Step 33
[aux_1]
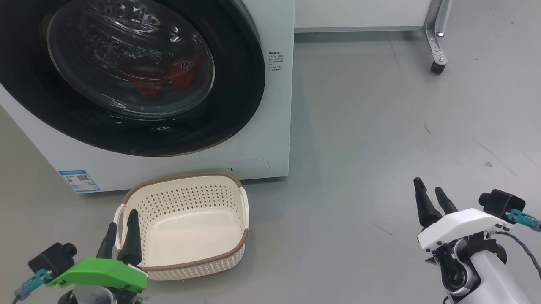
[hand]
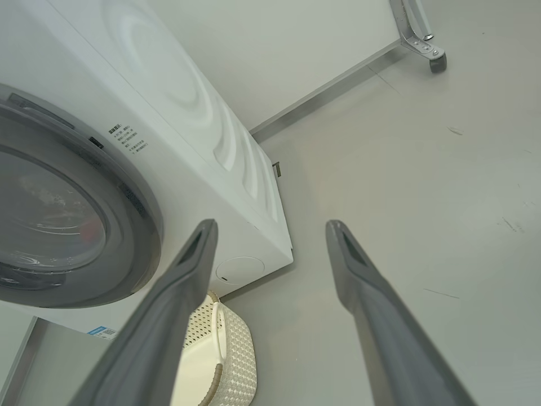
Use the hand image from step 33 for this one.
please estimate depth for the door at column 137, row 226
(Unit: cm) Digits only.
42.8
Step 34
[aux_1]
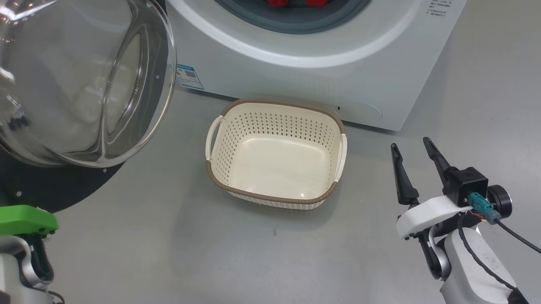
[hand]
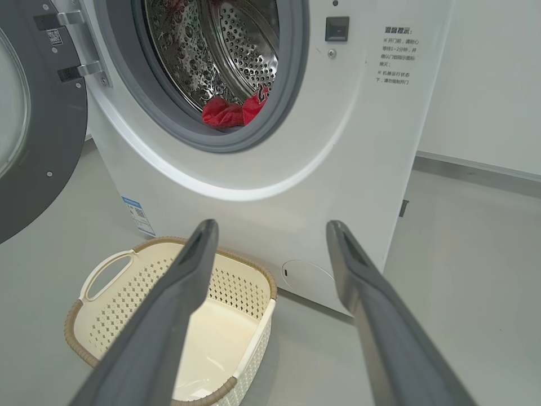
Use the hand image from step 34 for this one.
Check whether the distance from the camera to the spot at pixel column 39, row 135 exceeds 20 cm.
yes
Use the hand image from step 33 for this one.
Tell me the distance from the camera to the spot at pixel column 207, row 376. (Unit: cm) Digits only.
57.0
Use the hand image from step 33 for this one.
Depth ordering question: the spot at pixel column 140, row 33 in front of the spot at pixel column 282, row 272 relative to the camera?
yes
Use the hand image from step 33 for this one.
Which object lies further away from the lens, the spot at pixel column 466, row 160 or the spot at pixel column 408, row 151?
spot at pixel column 408, row 151
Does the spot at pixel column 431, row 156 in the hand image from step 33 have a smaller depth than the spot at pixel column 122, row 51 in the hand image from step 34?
no
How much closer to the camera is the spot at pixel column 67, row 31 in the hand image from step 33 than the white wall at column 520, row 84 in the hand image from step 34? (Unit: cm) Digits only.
34.6
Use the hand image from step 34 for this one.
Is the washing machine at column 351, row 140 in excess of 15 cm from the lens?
yes
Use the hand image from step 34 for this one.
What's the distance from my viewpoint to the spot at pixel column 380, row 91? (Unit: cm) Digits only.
27.7
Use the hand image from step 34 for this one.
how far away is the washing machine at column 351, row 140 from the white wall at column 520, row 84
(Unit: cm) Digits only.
66.4
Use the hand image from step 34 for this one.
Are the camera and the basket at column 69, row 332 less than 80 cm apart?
yes
